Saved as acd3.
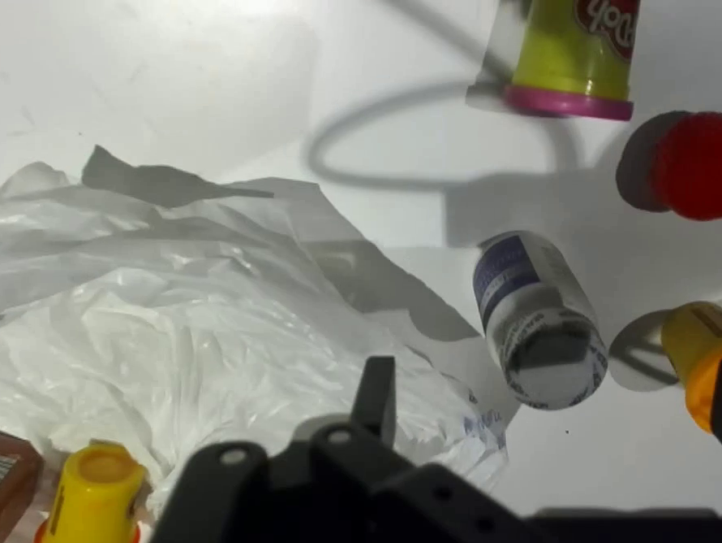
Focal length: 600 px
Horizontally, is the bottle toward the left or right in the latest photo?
Right
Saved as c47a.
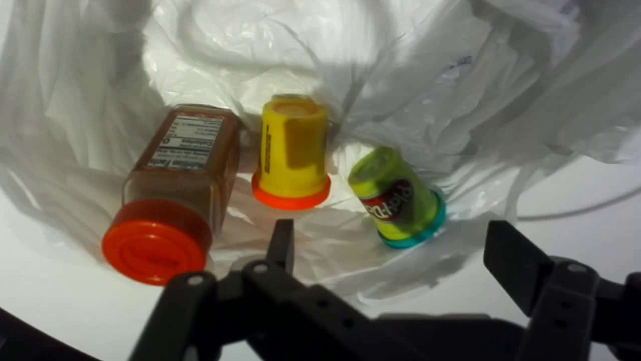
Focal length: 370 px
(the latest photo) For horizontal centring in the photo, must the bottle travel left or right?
Right
